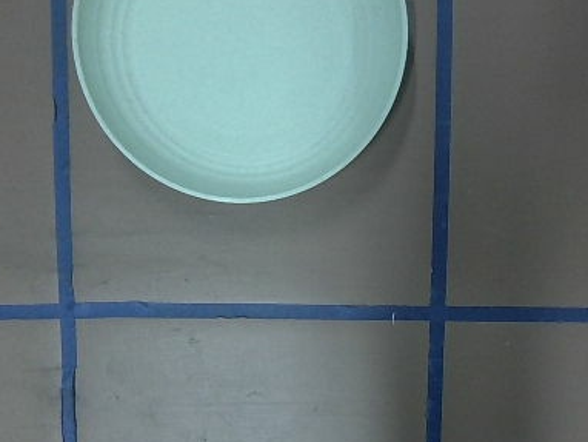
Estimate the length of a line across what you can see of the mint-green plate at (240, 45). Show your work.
Actual span ≈ 19.7 cm
Edge pixels: (76, 61), (404, 61)
Apparent span = 404 - 76 = 328 px
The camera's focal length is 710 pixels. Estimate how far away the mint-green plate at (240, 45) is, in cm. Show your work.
Distance from the camera = focal length * actual span / apparent span = 710 * 19.7 / 328 = 42.6 cm
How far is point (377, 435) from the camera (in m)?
0.48
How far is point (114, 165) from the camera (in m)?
0.46
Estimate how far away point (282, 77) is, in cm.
44.7
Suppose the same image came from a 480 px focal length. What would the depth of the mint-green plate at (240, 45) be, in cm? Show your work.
Distance from the camera = focal length * actual span / apparent span = 480 * 19.7 / 328 = 28.8 cm
